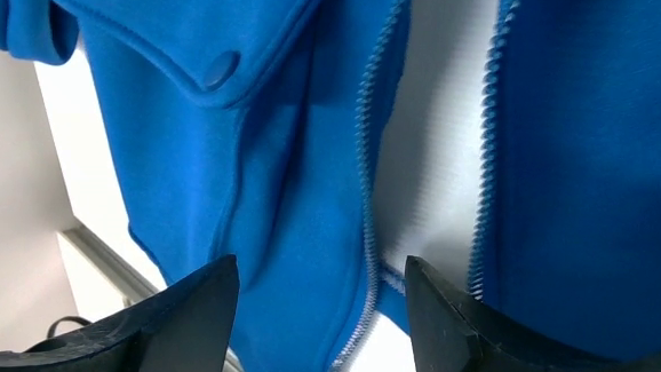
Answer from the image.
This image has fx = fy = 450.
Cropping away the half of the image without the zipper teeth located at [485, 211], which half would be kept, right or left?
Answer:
Right
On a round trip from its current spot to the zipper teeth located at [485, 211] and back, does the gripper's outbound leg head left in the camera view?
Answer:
No
